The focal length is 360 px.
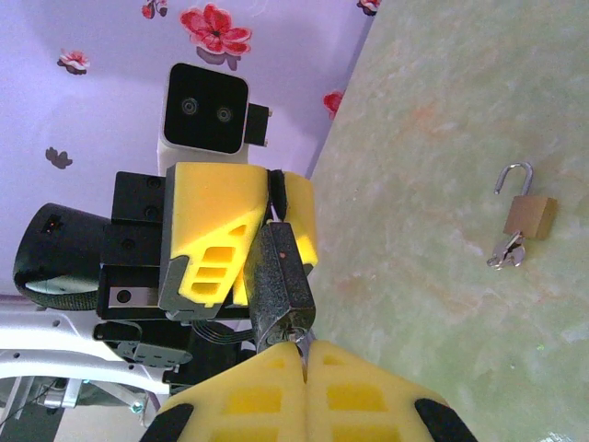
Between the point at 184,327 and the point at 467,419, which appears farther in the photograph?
the point at 184,327

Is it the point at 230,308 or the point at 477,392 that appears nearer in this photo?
the point at 230,308

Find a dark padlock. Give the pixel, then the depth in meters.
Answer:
(279, 276), 0.093 meters

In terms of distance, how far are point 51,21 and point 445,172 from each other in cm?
61.7

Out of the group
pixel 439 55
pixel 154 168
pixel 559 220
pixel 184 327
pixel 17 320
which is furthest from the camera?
pixel 154 168

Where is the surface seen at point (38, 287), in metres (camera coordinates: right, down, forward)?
(-0.159, 0.041, 0.218)

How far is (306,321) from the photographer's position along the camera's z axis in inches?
3.63

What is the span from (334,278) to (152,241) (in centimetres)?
29.7

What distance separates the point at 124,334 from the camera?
275 millimetres

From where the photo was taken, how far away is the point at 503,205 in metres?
0.237

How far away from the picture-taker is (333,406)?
66 mm

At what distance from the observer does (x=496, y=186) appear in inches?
9.62

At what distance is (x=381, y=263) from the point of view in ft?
1.149

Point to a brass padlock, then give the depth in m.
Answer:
[531,215], 0.207 m

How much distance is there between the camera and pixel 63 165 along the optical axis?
61.4 cm

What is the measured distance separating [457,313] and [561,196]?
3.87 inches

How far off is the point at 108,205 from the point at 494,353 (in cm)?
65.0

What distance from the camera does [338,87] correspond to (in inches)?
26.29

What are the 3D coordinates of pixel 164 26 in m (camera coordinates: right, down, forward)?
(-0.216, -0.317, 0.577)
